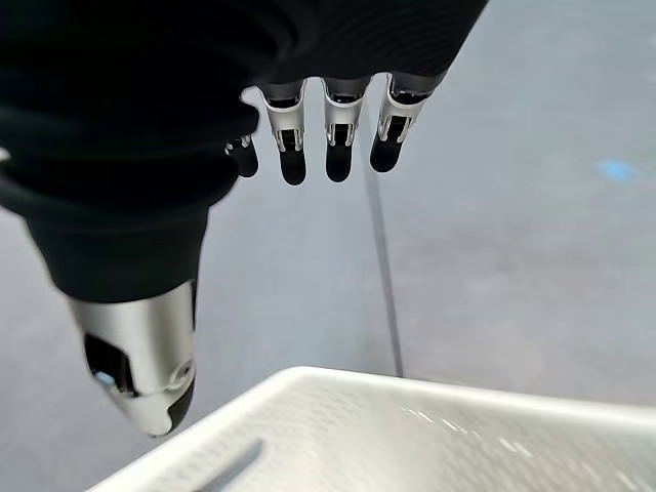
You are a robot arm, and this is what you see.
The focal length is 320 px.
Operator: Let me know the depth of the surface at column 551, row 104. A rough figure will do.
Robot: Along the camera's viewing axis, the surface at column 551, row 104 is 42 centimetres out.
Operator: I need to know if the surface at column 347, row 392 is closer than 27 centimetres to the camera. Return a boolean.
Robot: false
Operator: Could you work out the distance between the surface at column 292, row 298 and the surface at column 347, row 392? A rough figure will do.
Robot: The 3D distance between the surface at column 292, row 298 and the surface at column 347, row 392 comes to 37 centimetres.
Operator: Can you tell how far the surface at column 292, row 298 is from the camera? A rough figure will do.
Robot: The estimated depth of the surface at column 292, row 298 from the camera is 71 centimetres.
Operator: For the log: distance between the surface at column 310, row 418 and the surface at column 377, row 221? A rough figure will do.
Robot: A straight line from the surface at column 310, row 418 to the surface at column 377, row 221 would be 35 centimetres long.
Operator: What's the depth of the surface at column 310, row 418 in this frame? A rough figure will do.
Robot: The camera depth at the surface at column 310, row 418 is 35 centimetres.
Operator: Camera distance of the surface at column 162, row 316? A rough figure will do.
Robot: The z-distance from the camera to the surface at column 162, row 316 is 7 centimetres.
